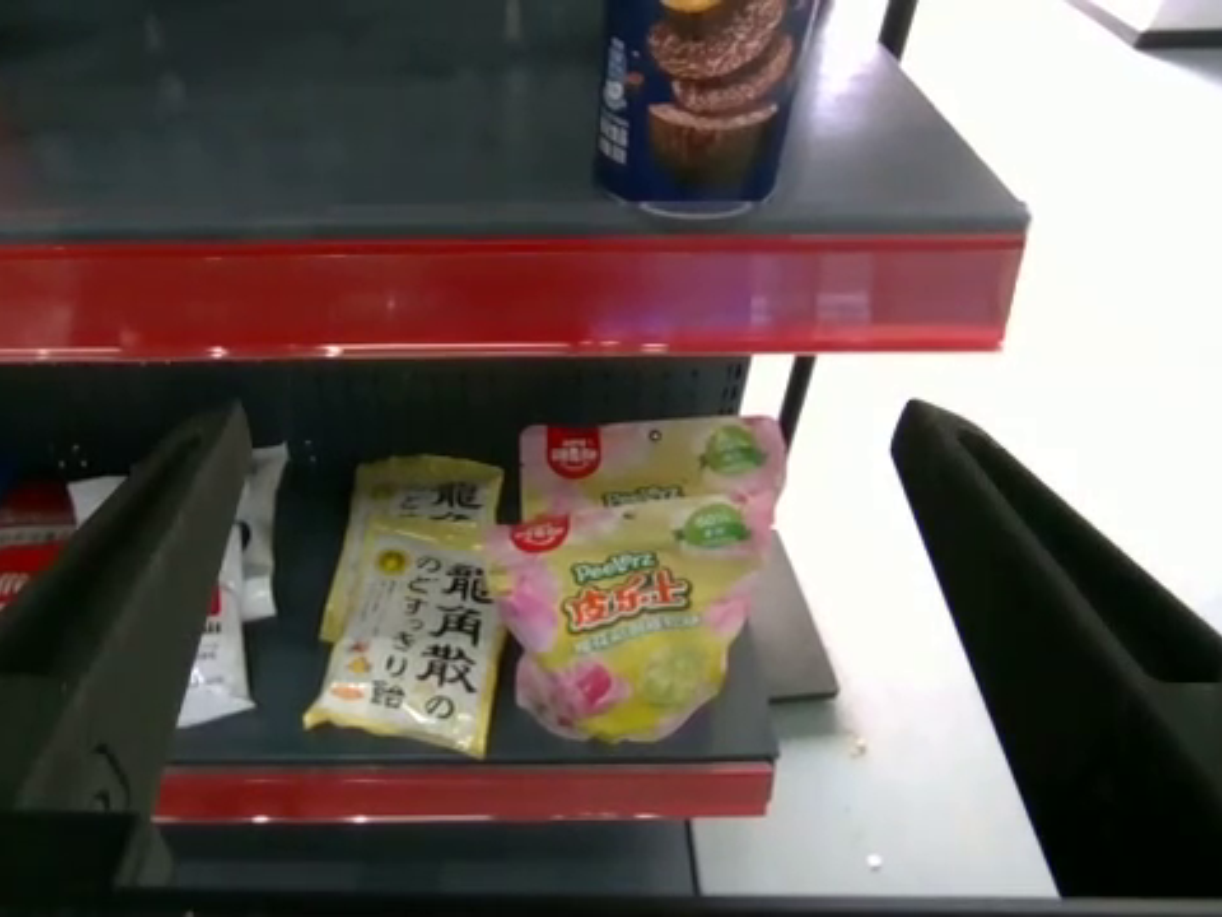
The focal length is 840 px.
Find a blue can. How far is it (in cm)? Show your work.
Pixel: (714, 103)
Opposite edges: (602, 92), (790, 109)
Size in pixels = √((790 - 602)² + (109 - 92)²) = 189 px
Actual size ≈ 5.9 cm
Depth = focal length · actual size / size in pixels = 840 · 5.9 / 189 = 26.2 cm
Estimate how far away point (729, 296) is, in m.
0.283
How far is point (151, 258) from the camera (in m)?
0.280
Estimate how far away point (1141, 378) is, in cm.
184.2
